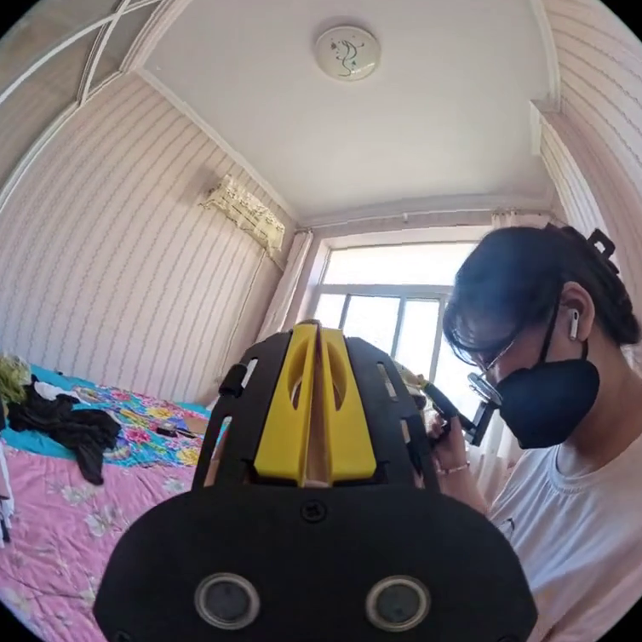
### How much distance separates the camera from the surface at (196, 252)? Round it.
around 2.5 m

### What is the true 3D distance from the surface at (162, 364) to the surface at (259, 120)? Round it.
around 2.9 m

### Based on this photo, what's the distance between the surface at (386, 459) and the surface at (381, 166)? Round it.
around 3.1 m

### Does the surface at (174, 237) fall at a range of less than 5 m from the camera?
yes

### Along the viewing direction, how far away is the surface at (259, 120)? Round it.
around 2.1 m

